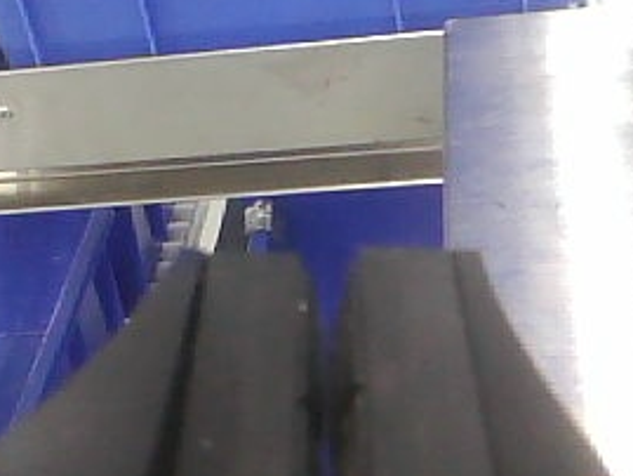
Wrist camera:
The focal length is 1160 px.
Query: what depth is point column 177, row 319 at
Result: 10.8 centimetres
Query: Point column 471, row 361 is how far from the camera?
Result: 10.0 centimetres
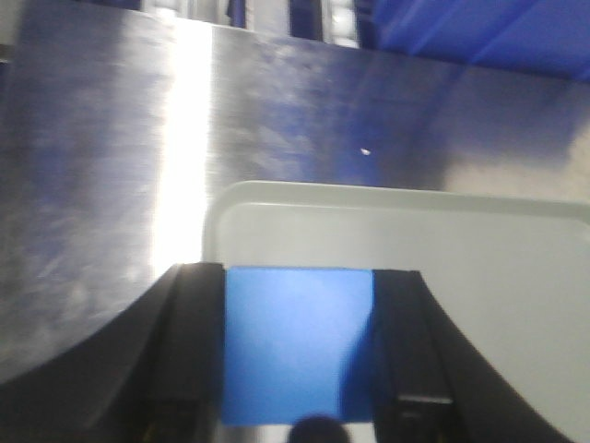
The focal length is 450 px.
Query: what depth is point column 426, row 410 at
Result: 7.3 centimetres
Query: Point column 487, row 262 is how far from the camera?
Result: 33.3 centimetres
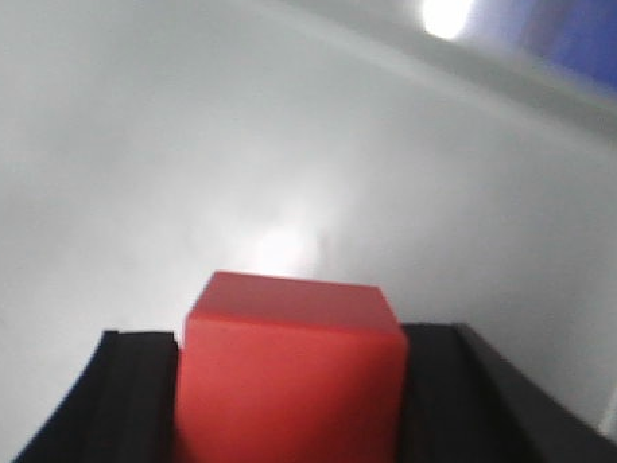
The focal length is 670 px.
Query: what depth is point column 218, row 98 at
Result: 23.9 centimetres
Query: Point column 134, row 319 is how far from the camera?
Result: 23.7 centimetres
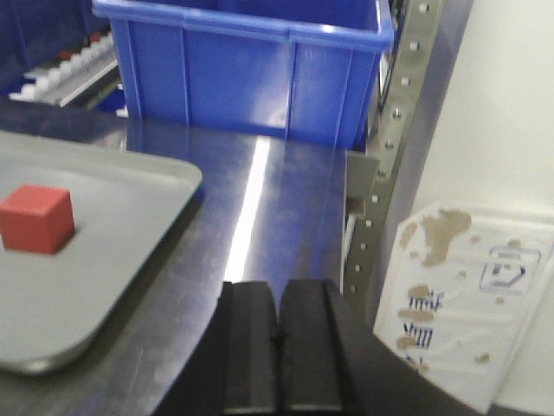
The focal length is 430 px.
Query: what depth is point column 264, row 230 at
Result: 37.3 centimetres
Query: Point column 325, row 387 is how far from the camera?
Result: 7.8 centimetres
